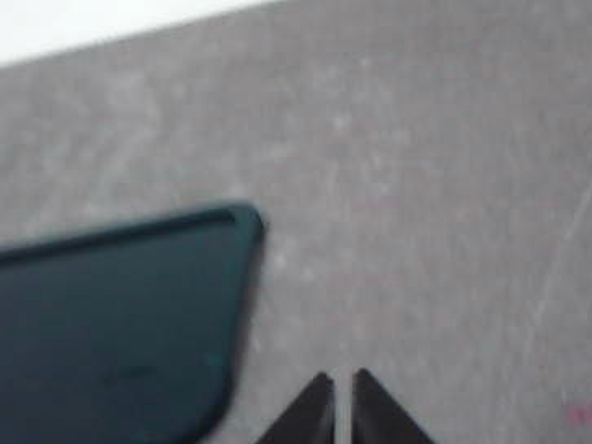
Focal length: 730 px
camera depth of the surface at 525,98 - 0.427 meters
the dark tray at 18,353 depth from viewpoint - 0.363 meters
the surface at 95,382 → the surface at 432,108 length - 0.253 meters
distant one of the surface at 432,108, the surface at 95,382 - the surface at 432,108
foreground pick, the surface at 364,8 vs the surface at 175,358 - the surface at 175,358
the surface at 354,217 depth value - 0.378 meters
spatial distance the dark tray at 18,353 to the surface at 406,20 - 0.376 meters
